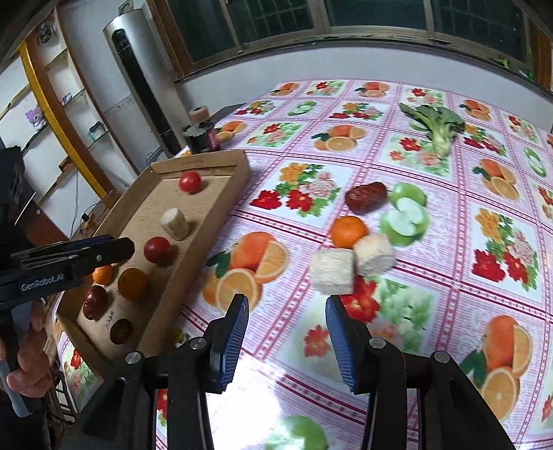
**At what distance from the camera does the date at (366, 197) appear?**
Depth: 19.8 cm.

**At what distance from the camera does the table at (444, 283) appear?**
Depth: 14.3 cm.

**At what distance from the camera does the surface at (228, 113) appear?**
Depth: 147.4 cm.

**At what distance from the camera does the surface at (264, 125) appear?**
Depth: 43.0 cm.

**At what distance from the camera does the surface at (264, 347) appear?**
Depth: 15.3 cm.

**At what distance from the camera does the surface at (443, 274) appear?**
Depth: 14.8 cm.

